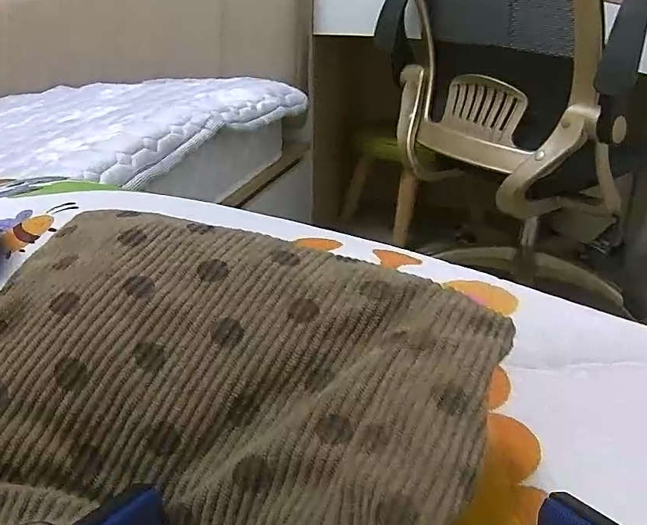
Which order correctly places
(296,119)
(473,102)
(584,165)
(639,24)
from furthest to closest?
(296,119)
(473,102)
(584,165)
(639,24)

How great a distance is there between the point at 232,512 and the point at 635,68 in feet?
3.065

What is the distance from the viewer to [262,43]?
132.0 cm

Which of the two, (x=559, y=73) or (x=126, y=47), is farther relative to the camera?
(x=126, y=47)

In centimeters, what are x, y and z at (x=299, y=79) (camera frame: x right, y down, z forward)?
(-6.1, -44.7, 135.5)

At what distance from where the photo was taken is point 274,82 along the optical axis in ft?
4.260

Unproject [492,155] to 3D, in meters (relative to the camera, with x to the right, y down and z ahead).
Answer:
(0.310, -0.208, 1.041)

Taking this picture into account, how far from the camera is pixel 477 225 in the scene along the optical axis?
1662 millimetres

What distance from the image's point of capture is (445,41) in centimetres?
121.5

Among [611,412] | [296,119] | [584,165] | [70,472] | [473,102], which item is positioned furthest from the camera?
[296,119]

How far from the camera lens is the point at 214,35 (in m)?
1.343

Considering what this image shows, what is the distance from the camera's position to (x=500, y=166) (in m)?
1.026

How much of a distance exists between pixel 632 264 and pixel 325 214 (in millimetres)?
897

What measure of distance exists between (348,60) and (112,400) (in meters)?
1.512

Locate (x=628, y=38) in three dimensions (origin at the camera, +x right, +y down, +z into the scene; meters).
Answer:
(0.484, -0.389, 0.807)

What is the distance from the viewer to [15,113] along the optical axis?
3.840 ft

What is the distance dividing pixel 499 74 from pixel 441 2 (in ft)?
0.721

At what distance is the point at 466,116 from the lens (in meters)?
1.123

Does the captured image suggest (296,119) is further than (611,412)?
Yes

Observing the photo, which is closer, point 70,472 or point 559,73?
point 70,472

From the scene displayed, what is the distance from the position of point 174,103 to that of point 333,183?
77.5 cm

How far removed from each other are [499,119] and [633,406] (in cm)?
93.4

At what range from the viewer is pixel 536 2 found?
3.661ft
